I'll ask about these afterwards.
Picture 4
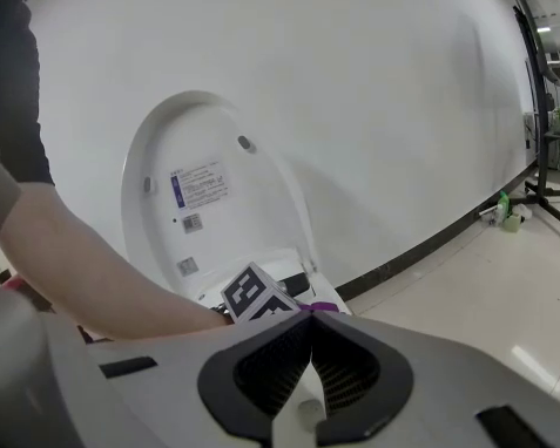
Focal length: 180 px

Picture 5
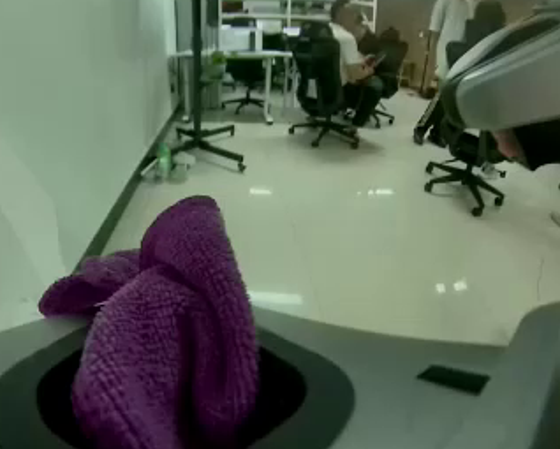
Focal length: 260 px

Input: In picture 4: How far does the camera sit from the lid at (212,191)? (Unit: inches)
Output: 16.9
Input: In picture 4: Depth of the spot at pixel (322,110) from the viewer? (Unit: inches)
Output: 19.8
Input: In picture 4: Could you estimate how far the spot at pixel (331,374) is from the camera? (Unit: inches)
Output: 3.2
